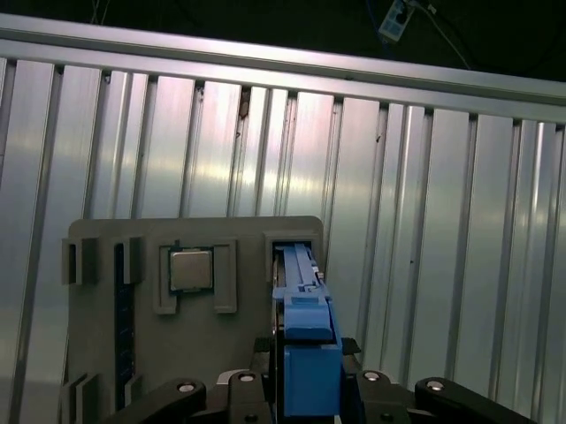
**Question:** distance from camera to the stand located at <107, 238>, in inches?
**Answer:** 11.1 inches.

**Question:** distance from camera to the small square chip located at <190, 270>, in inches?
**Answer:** 10.9 inches.

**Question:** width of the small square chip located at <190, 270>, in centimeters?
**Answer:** That'd be about 3.3 centimeters.

